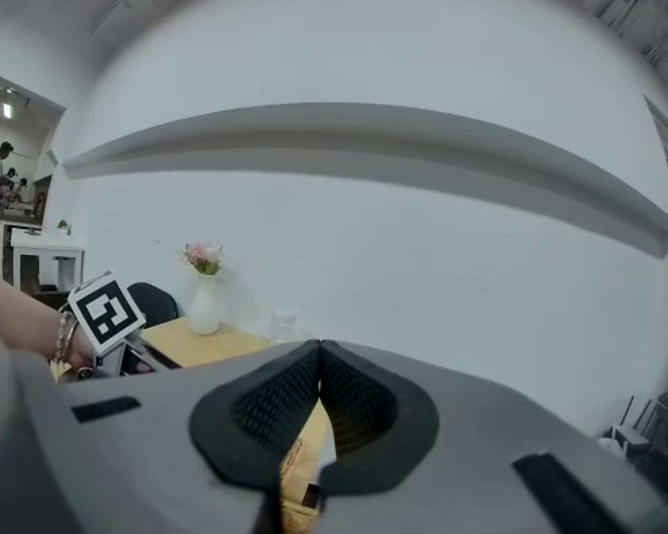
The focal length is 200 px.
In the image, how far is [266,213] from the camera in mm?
652

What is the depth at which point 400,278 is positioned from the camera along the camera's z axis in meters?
0.590

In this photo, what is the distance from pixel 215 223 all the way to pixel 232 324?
385 mm

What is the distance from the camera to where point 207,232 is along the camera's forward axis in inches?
27.37

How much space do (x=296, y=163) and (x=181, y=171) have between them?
572 mm

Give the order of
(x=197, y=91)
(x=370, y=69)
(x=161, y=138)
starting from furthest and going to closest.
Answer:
(x=161, y=138)
(x=197, y=91)
(x=370, y=69)

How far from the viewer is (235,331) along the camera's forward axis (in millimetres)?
659

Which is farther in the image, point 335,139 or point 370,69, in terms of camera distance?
point 335,139

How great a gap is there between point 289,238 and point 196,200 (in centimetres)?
45.9

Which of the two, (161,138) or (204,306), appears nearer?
(204,306)

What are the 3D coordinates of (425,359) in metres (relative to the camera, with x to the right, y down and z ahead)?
(0.282, 0.288, 0.581)

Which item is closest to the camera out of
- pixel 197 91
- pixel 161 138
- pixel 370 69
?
pixel 370 69

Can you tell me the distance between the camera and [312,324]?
0.637 meters

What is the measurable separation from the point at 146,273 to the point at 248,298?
618 millimetres

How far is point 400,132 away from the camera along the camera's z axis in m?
0.532

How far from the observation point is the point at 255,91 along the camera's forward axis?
18.65 inches

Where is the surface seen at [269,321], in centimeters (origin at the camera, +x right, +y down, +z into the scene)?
(-21.7, 18.7, 66.1)

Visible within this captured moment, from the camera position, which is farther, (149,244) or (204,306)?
(149,244)

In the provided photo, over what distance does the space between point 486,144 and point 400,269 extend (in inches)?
18.63

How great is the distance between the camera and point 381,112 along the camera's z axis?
453mm

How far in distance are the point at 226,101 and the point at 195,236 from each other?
1.702ft

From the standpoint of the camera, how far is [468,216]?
0.550 meters

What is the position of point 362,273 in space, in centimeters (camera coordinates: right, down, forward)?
(8.5, 1.9, 60.7)
